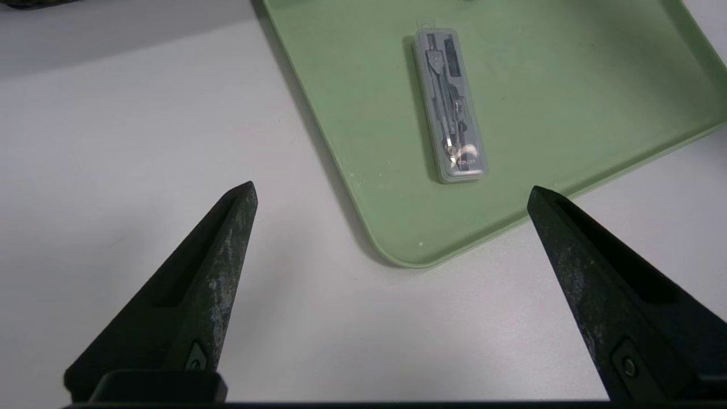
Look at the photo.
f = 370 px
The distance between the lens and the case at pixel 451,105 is 0.273 meters.
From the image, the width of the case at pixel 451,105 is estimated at 0.037 meters.
